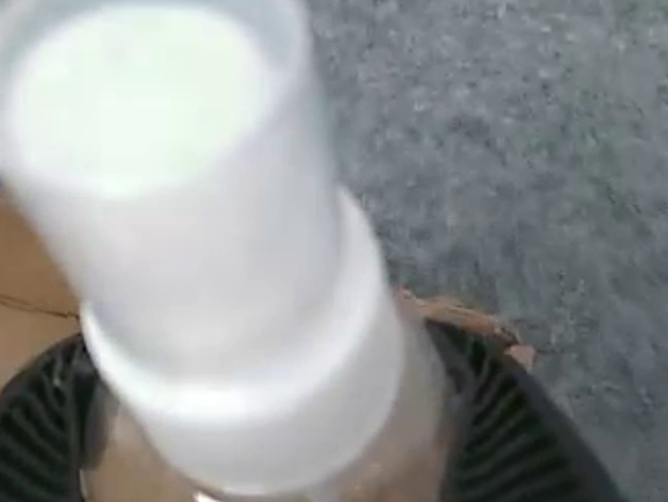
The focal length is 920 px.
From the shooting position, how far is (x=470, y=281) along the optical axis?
0.787ft

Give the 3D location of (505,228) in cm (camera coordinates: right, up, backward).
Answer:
(4.6, 0.6, -24.9)

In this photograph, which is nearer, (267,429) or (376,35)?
(267,429)

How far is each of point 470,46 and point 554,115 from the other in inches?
1.35

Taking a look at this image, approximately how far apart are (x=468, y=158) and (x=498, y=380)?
15.3 centimetres

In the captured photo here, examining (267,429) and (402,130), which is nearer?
(267,429)

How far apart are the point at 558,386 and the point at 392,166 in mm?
73

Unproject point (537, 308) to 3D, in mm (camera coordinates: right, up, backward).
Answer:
(52, -14, -238)

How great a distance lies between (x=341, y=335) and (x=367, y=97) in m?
0.185

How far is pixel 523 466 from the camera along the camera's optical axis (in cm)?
10.1

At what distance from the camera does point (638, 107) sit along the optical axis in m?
0.269

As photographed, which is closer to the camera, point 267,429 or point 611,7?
point 267,429

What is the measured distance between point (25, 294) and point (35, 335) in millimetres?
11

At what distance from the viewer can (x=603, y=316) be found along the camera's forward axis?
0.238 meters

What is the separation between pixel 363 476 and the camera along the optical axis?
0.107 meters

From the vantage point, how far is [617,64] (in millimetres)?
277

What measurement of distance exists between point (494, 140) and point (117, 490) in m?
0.182

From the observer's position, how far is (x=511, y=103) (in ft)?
0.886

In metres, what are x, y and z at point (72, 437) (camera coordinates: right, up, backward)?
(-0.029, -0.020, -0.104)

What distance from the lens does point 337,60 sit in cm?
27.5

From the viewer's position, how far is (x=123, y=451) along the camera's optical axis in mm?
105
